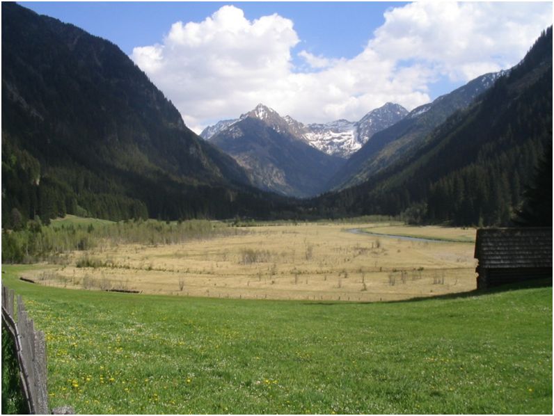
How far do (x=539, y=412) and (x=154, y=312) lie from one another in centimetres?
2046

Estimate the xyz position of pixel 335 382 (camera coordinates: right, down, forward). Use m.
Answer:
(1.65, 4.94, 12.77)

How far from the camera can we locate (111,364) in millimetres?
12641

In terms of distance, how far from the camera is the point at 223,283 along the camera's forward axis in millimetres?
64875

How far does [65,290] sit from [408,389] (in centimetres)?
4383

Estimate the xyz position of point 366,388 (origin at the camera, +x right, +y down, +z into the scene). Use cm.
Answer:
(243, 491, 1227)

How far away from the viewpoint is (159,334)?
18.6 m

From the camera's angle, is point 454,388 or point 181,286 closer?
point 454,388

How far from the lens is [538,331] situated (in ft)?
68.1

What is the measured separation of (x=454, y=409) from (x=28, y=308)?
2162cm

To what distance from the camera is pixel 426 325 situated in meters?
24.6

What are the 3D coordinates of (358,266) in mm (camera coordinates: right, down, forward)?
(14051, 10071, 78125)

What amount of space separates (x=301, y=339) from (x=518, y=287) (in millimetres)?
25025

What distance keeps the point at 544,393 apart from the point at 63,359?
523 inches

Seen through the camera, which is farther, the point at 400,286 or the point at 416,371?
the point at 400,286

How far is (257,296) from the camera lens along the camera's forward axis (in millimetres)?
52094

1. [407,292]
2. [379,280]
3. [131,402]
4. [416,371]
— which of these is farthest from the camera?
[379,280]

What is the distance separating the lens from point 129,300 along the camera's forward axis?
126 ft

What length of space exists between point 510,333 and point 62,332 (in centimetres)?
1917

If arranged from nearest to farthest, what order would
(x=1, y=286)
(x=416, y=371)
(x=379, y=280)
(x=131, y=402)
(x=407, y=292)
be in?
(x=131, y=402)
(x=1, y=286)
(x=416, y=371)
(x=407, y=292)
(x=379, y=280)

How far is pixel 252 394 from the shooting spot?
1122 cm

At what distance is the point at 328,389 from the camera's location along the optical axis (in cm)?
1198

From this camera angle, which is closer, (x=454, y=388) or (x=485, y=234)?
(x=454, y=388)
